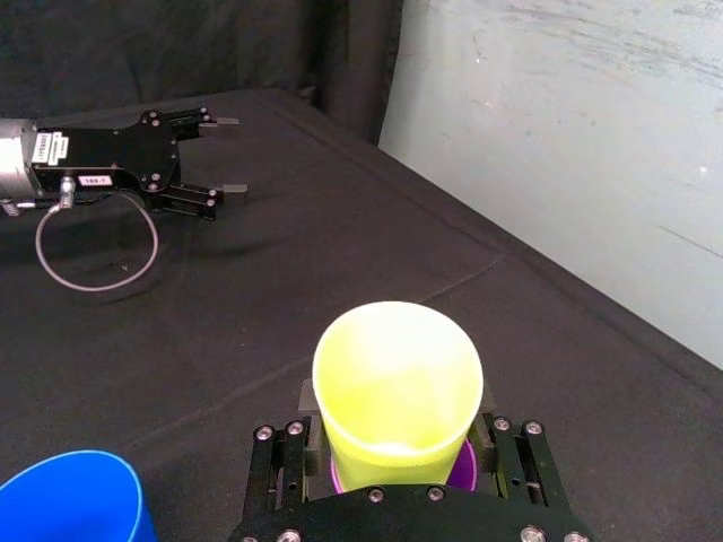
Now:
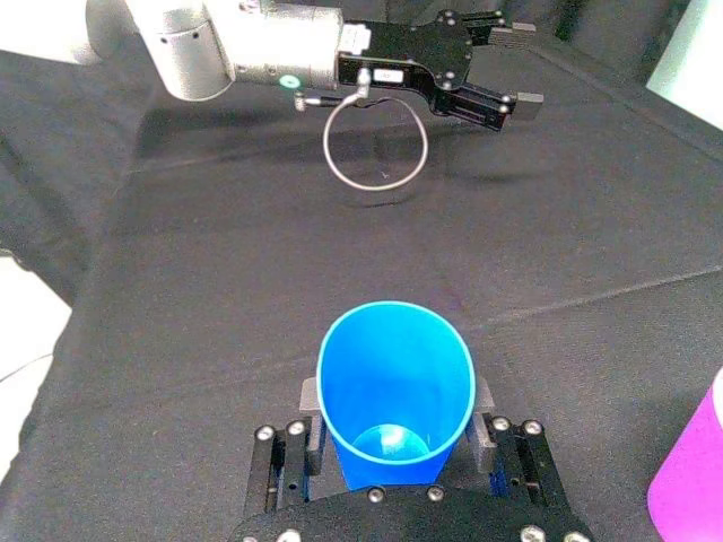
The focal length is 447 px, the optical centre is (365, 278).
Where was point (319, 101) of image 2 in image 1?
[33, 204]
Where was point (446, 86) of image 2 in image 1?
[152, 188]
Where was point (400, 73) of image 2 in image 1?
[107, 177]
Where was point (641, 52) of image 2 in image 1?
[374, 109]
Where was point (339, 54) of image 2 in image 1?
[33, 166]
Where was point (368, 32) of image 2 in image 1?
[66, 139]
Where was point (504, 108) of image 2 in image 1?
[211, 202]
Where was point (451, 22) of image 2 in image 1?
[155, 122]
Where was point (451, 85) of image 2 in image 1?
[157, 186]
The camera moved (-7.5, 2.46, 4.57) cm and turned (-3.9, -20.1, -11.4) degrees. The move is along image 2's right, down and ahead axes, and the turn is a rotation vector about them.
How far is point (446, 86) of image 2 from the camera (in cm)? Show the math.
In image 1: (152, 188)
Lens distortion: small
With the camera's turn undone = (152, 188) rotated by (3.9, 20.1, 11.4) degrees = (343, 142)
Parallax in x = 343 − 446 = -103 px
Pixels from centre = 343 − 365 = -22 px
Depth = (focal length × move right − pixels from centre × move ahead) / parallax = (447 × (-7.5) − (-22) × 4.57) / (-103) = (-3352.5 − (-100.54)) / (-103) = -3251.96 / (-103) = 31.6 cm
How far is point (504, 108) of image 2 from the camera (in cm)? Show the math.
In image 1: (211, 202)
Lens distortion: small
With the camera's turn undone = (211, 202) rotated by (3.9, 20.1, 11.4) degrees = (392, 162)
Parallax in x = 392 − 504 = -112 px
Pixels from centre = 392 − 365 = 27 px
Depth = (focal length × move right − pixels from centre × move ahead) / parallax = (447 × (-7.5) − 27 × 4.57) / (-112) = (-3352.5 − 123.39) / (-112) = -3475.89 / (-112) = 31.0 cm
